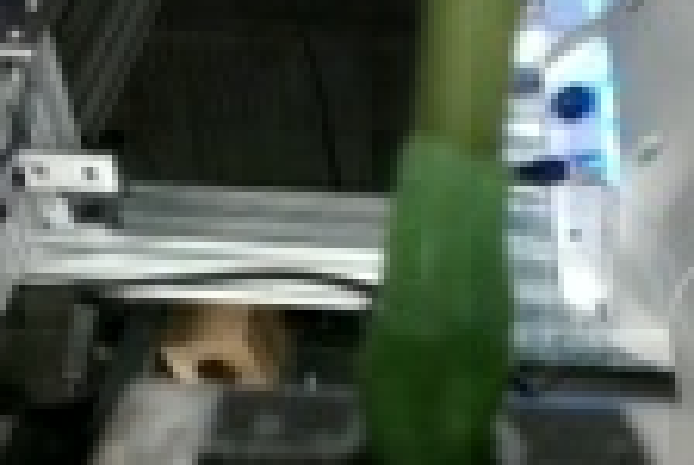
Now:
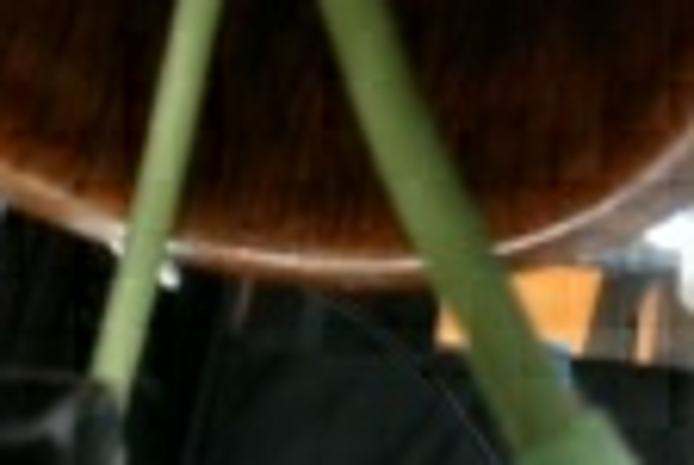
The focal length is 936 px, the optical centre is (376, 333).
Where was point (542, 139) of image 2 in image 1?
out of view
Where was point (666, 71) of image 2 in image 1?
out of view
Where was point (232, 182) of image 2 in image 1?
out of view
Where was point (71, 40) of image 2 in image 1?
out of view
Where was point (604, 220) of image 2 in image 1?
out of view
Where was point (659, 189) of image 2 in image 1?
out of view
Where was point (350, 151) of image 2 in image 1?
out of view
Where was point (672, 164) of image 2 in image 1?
out of view
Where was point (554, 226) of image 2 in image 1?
out of view
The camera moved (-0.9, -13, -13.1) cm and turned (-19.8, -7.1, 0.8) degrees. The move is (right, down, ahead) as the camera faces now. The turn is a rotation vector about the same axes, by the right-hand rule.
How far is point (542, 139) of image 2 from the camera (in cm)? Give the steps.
In image 1: out of view, so can't triangulate
Depth by eye ≈ 9.4 cm
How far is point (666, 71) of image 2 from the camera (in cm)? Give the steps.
In image 1: out of view, so can't triangulate
Depth by eye ≈ 7.7 cm
